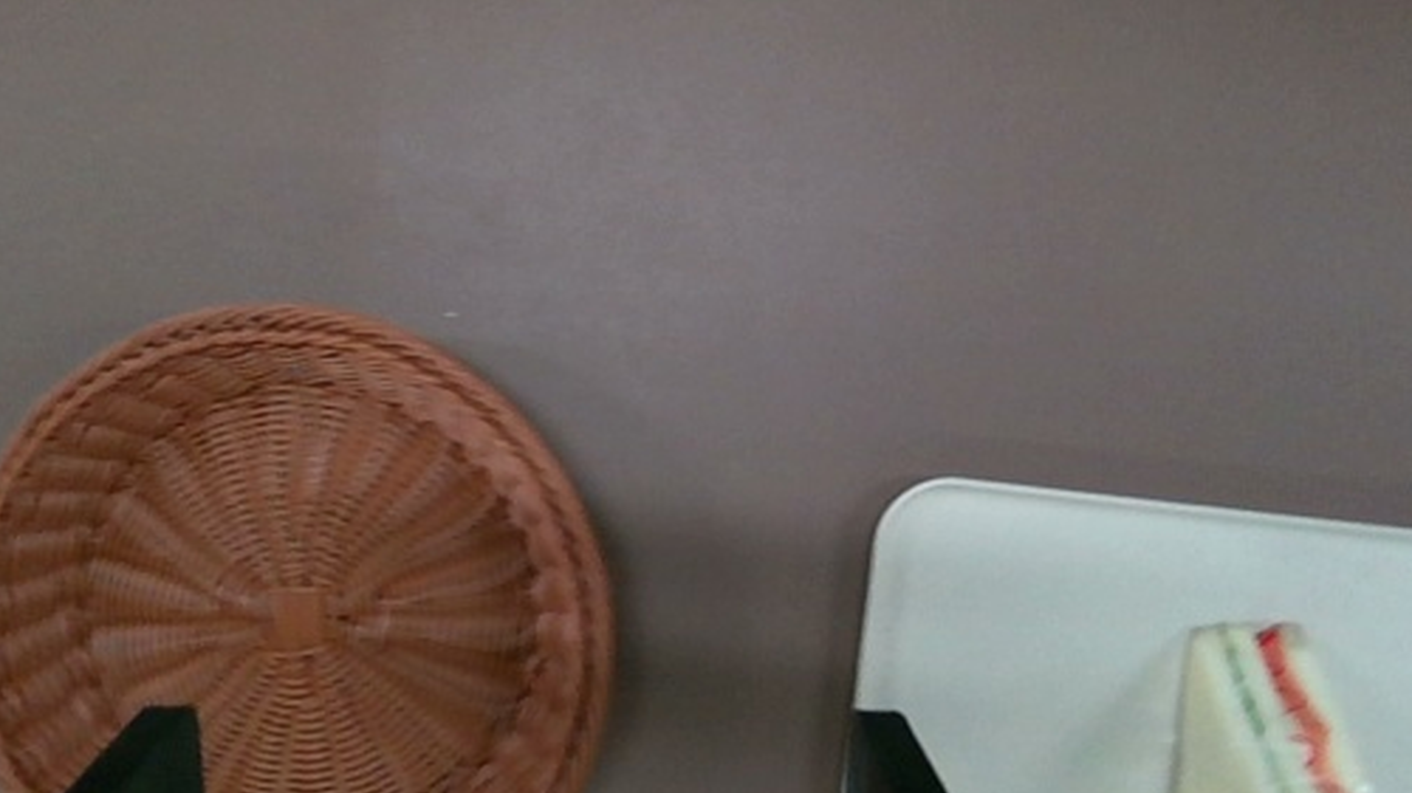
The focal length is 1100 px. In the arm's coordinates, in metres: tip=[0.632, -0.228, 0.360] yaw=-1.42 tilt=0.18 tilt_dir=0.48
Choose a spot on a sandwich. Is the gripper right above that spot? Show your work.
Sandwich: pixel (1286, 766)
Spot straight below the gripper: (629, 485)
Offset right in the image ~ 0.270 m
Offset up in the image ~ -0.112 m
Image right, in the arm's axes = (cos(yaw), sin(yaw)) = (cos(-1.42), sin(-1.42)) = (0.150, -0.989)
Image up, in the arm's axes = (-sin(yaw), cos(yaw)) = (0.989, 0.150)
Move = offset right * image right + offset up * image up = 0.270 * (0.150, -0.989) + (-0.112) * (0.989, 0.150) = (-0.070, -0.284) m
Target = tip + move = (0.632, -0.228) + (-0.070, -0.284) = (0.562, -0.512) m
Length of the move = sqrt((-0.070)**2 + (-0.284)**2) = 0.292 m
Lined up (within 0.02 m)? 0.292 >= 0.02, so no
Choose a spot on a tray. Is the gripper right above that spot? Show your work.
Tray: pixel (1032, 644)
Spot straight below the gripper: (629, 485)
Offset right in the image ~ 0.186 m
Offset up in the image ~ -0.076 m
Image right, in the arm's axes = (cos(yaw), sin(yaw)) = (cos(-1.42), sin(-1.42)) = (0.150, -0.989)
Image up, in the arm's axes = (-sin(yaw), cos(yaw)) = (0.989, 0.150)
Move = offset right * image right + offset up * image up = 0.186 * (0.150, -0.989) + (-0.076) * (0.989, 0.150) = (-0.047, -0.195) m
Target = tip + move = (0.632, -0.228) + (-0.047, -0.195) = (0.585, -0.423) m
Length of the move = sqrt((-0.047)**2 + (-0.195)**2) = 0.201 m
Lined up (within 0.02 m)? 0.201 >= 0.02, so no
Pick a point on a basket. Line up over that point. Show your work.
Basket: pixel (283, 627)
Spot straight below the gripper: (629, 485)
Offset right in the image ~ -0.164 m
Offset up in the image ~ -0.065 m
Image right, in the arm's axes = (cos(yaw), sin(yaw)) = (cos(-1.42), sin(-1.42)) = (0.150, -0.989)
Image up, in the arm's axes = (-sin(yaw), cos(yaw)) = (0.989, 0.150)
Move = offset right * image right + offset up * image up = -0.164 * (0.150, -0.989) + (-0.065) * (0.989, 0.150) = (-0.089, 0.152) m
Target = tip + move = (0.632, -0.228) + (-0.089, 0.152) = (0.543, -0.076) m
Length of the move = sqrt((-0.089)**2 + 0.152**2) = 0.176 m
Lined up before moving (within 0.02 m)? 0.176 >= 0.02, so no
